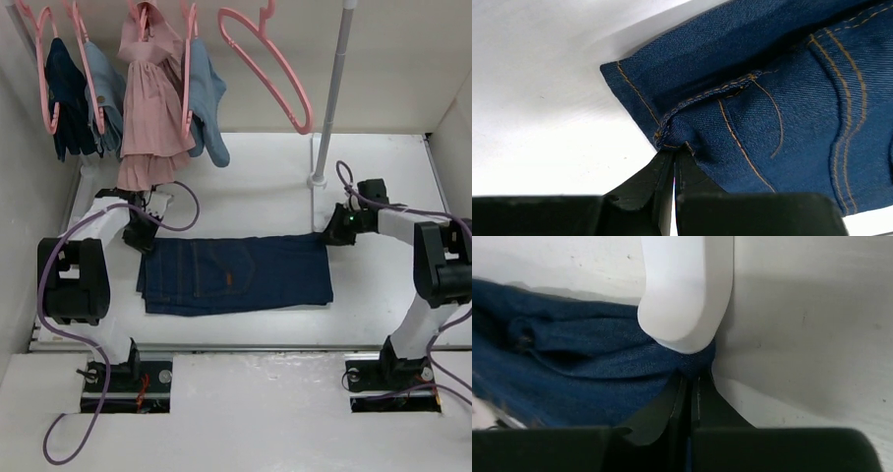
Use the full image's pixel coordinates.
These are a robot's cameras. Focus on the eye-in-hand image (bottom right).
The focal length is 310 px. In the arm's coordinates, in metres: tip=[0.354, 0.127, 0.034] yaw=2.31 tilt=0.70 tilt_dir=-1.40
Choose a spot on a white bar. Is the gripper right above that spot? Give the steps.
White bar: pixel (684, 245)
Going straight down, the gripper lands at: (701, 364)
Offset right in the picture ≈ 0.007 m, ignoring height (the point only appears left of the landing spot because of the viewpoint)
Offset up in the picture ≈ 0.064 m
Picture right, in the arm's axes = (cos(yaw), sin(yaw)) = (cos(2.31), sin(2.31)) = (-0.674, 0.739)
Picture up, in the arm's axes = (-sin(yaw), cos(yaw)) = (-0.739, -0.674)
Move = offset right · picture right + offset up · picture up = 0.007 · (-0.674, 0.739) + 0.064 · (-0.739, -0.674) = (-0.052, -0.038) m
Target = tip + move = (0.354, 0.127) + (-0.052, -0.038) = (0.302, 0.089) m
Length of the move = √((-0.052)² + (-0.038)²) = 0.064 m
Lined up (within 0.02 m)? 0.064 ≥ 0.02, so no
